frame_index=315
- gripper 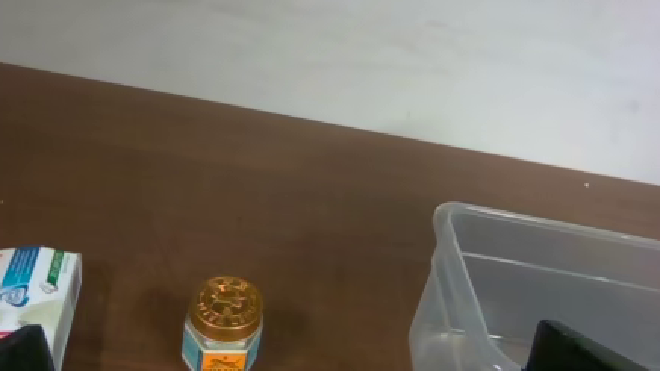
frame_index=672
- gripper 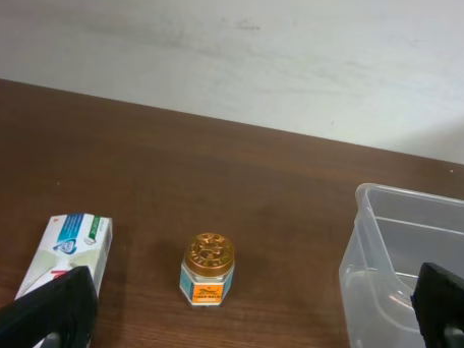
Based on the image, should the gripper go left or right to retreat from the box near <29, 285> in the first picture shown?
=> right
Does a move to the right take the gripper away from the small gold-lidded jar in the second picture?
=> yes
